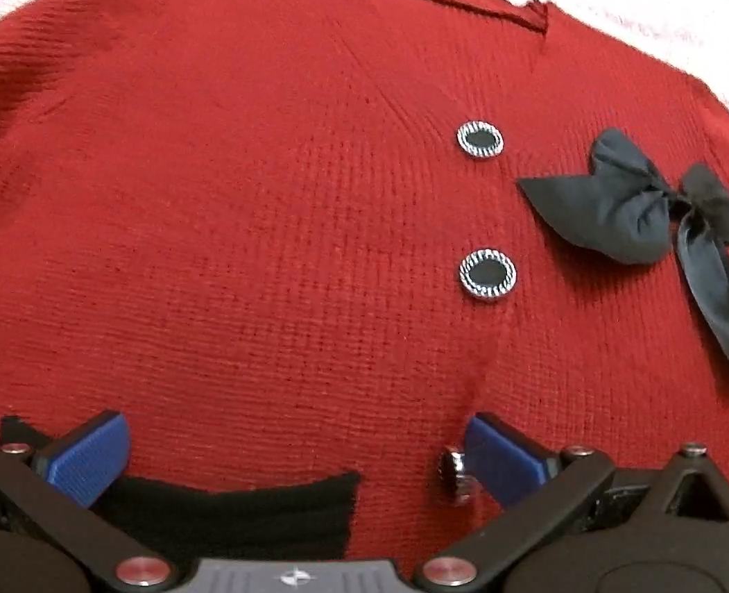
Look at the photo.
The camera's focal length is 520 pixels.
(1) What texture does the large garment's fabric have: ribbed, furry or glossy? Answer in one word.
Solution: Ribbed
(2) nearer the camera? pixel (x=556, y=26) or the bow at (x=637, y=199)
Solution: The bow at (x=637, y=199).
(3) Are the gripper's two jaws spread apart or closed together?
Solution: The gripper's two jaws are spread apart.
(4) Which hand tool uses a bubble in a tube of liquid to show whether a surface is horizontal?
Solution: A spirit level
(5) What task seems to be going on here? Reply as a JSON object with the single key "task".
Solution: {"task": "handling a piece of clothing with a gripper"}
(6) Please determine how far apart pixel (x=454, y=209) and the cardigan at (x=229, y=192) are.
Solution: Around 0.090 m.
